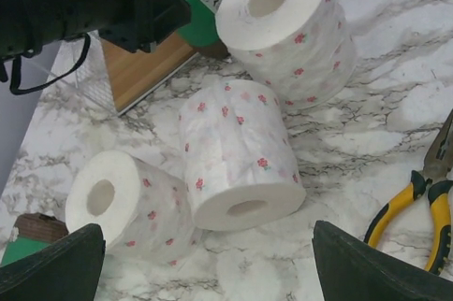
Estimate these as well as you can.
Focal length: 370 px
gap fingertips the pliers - 9.8 inches
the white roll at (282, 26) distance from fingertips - 9.3 inches
